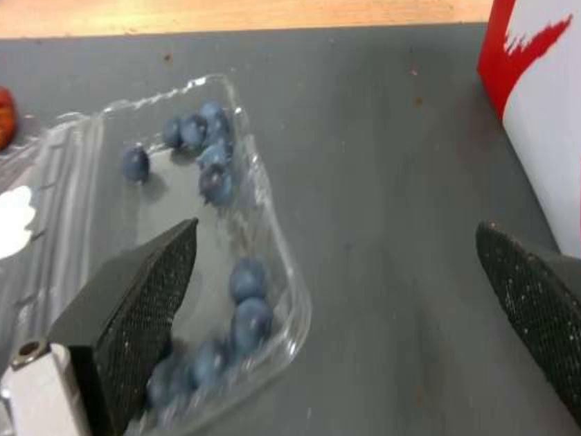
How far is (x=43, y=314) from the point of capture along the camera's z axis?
7.55 inches

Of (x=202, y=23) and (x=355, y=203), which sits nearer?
(x=355, y=203)

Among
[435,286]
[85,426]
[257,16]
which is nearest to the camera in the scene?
[85,426]

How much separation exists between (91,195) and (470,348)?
0.837 feet

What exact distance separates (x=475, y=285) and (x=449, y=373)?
4.3cm

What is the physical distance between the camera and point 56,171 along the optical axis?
0.27 meters

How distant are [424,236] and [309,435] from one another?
0.351 ft

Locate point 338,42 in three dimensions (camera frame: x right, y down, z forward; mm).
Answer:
(52, -143, 359)

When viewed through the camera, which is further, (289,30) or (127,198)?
(289,30)

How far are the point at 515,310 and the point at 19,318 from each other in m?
0.24

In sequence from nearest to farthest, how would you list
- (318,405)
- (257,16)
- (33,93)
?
(318,405)
(33,93)
(257,16)

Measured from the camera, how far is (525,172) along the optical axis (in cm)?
20.9

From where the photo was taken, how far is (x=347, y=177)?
0.23 metres

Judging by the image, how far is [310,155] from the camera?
0.819 ft

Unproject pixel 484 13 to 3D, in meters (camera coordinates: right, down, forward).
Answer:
(0.221, -0.174, 0.366)

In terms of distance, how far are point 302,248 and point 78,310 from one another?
0.13m

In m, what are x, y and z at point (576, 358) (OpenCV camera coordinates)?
(0.066, 0.025, 0.074)

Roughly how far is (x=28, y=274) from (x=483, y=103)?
0.34 metres

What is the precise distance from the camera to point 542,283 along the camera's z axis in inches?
3.30

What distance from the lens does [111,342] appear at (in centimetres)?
7.3

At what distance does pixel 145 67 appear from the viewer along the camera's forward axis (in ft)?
1.21

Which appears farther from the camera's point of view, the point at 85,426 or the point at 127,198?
the point at 127,198

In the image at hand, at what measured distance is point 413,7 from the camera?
395mm
